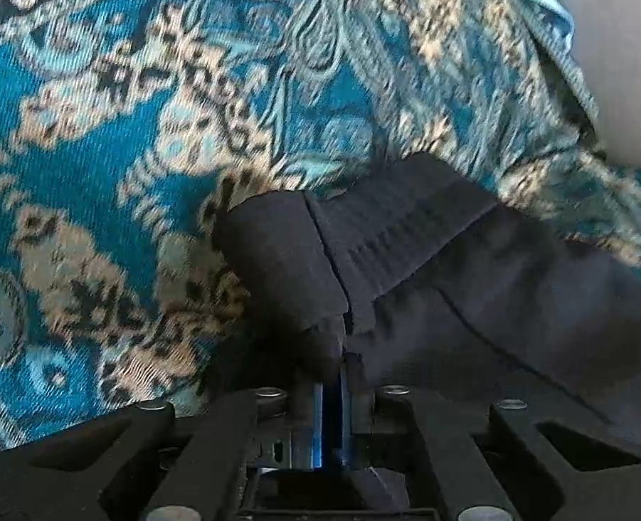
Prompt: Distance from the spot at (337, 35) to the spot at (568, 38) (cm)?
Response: 33.2

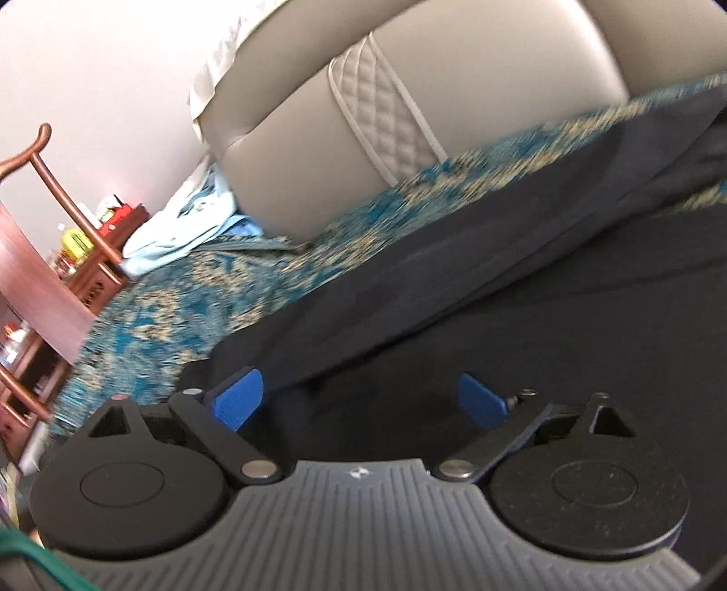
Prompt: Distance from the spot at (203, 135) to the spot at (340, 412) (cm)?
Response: 64.3

